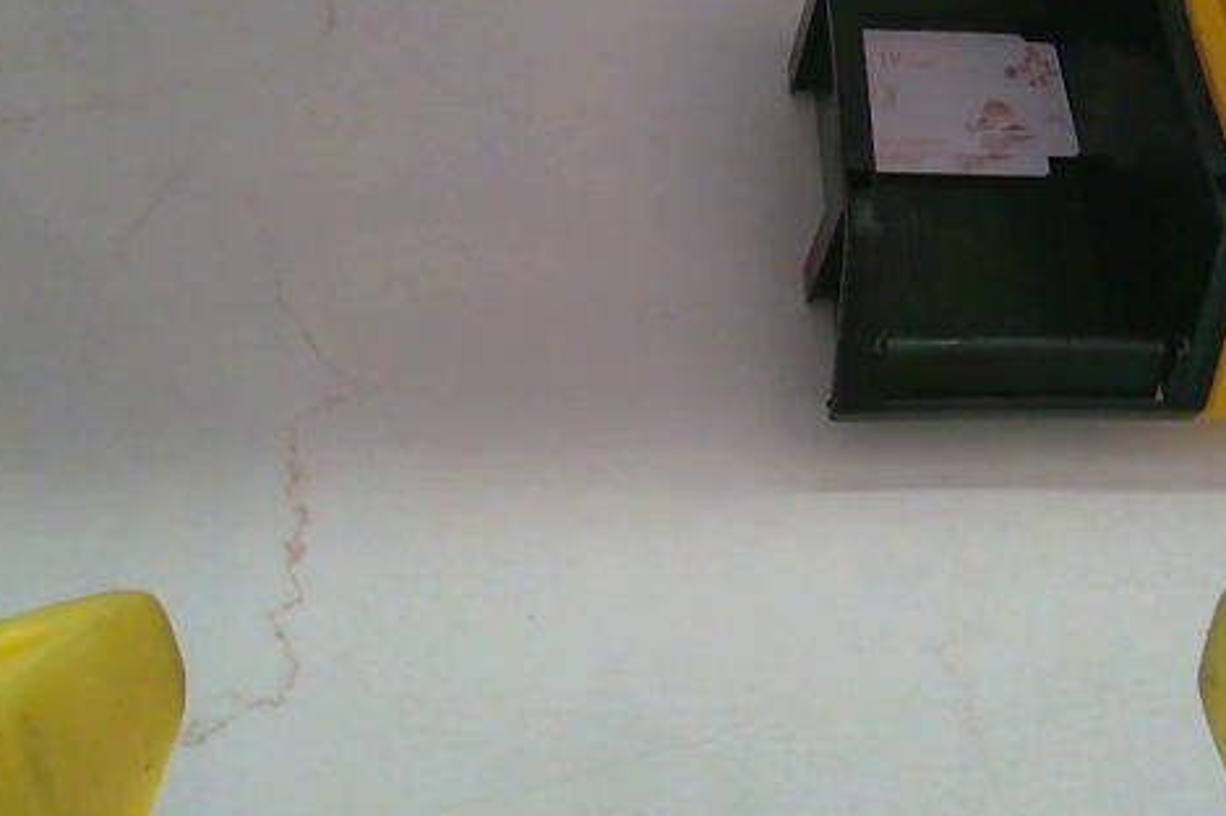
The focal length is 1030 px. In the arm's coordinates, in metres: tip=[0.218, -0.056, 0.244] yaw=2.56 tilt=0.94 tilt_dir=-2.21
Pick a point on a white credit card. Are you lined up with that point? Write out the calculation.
White credit card: at (969, 102)
Going straight down, the gripper lands at: (633, 749)
Gap right in the image ≈ 0.127 m
Gap up in the image ≈ 0.226 m
Image right, in the arm's axes = (cos(yaw), sin(yaw)) = (cos(2.56), sin(2.56)) = (-0.836, 0.549)
Image up, in the arm's axes = (-sin(yaw), cos(yaw)) = (-0.549, -0.836)
Move = gap right × image right + gap up × image up = 0.127 × (-0.836, 0.549) + 0.226 × (-0.549, -0.836) = (-0.230, -0.119) m
Goal = tip + move = (0.218, -0.056) + (-0.230, -0.119) = (-0.012, -0.175) m
Length of the move = √((-0.230)² + (-0.119)²) = 0.259 m
Lined up (within 0.02 m)? 0.259 ≥ 0.02, so no
